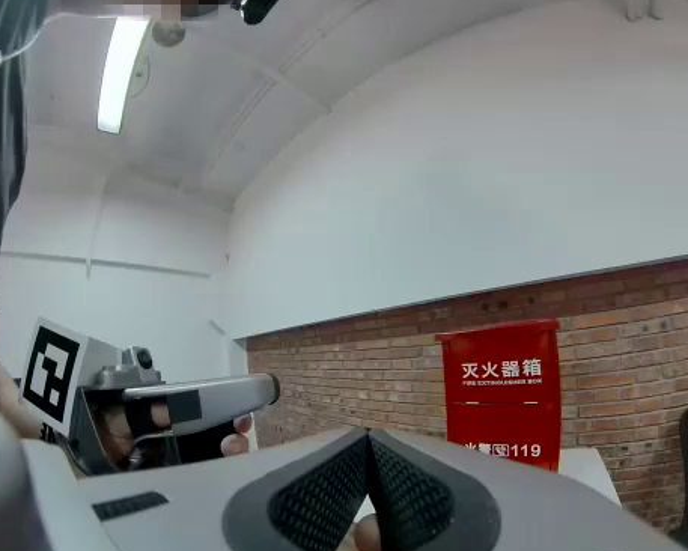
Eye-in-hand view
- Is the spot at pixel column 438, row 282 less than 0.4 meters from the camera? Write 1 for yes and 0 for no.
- 0
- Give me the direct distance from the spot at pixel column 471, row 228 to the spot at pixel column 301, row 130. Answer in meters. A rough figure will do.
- 1.8 meters
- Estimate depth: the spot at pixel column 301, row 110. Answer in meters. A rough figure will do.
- 1.8 meters
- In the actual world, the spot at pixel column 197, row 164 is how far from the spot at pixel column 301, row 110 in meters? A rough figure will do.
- 1.2 meters
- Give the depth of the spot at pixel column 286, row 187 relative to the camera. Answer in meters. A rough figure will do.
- 1.9 meters
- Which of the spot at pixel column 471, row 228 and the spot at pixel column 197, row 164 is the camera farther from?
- the spot at pixel column 197, row 164
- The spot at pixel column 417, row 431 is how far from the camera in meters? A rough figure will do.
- 0.9 meters
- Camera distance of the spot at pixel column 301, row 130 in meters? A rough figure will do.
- 2.0 meters
